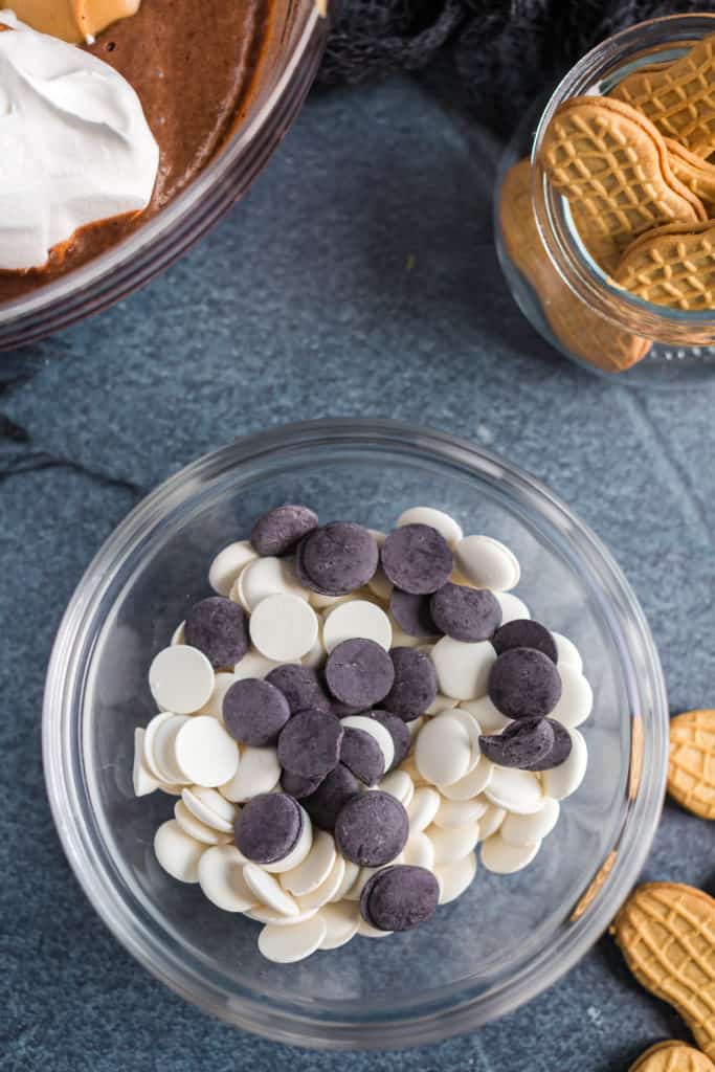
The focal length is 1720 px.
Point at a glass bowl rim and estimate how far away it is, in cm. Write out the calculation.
Pixel: (106, 873)
Edge pixels: (235, 440), (419, 1044)
Apparent size = √((419 − 235)² + (1044 − 440)²) = 631 px
True size ≈ 19.3 cm
Depth = focal length × true size / apparent size = 1720 × 19.3 / 631 = 52.6 cm
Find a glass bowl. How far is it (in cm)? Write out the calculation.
Pixel: (463, 931)
Edge pixels: (154, 493), (544, 986)
Apparent size = √((544 − 154)² + (986 − 493)²) = 629 px
True size ≈ 19.4 cm
Depth = focal length × true size / apparent size = 1720 × 19.4 / 629 = 53.0 cm
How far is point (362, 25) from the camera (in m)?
0.54
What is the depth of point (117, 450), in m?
0.56
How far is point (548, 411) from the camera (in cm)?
56.2
